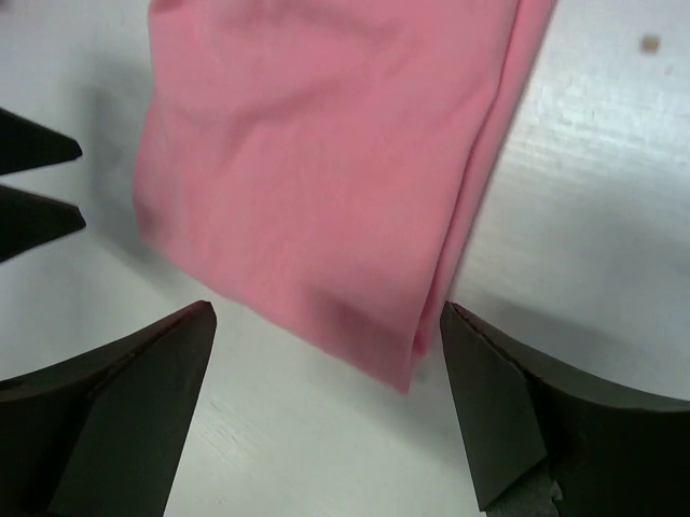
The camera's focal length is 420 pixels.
Does the camera see the surface at column 30, row 176 at a greater distance than the surface at column 146, row 322? Write 1 for yes and 0 for no. Answer: 1
Estimate the true distance between the surface at column 234, row 120 and the surface at column 336, row 151. (Unit: centimeters) Answer: 6.4 centimeters
What's the z-distance of the surface at column 234, row 120 from the camera (centimeters)? Answer: 22.4 centimeters
how far away is the surface at column 336, row 151 from the camera in this shot
(Unit: centimeters) Answer: 20.1 centimeters
Length of the straight line joining the surface at column 587, row 185 and the surface at column 146, row 322 (centimeters)? Answer: 30.8 centimeters
which one closer to camera, the surface at column 60, row 249 or the surface at column 147, row 446? Answer: the surface at column 147, row 446
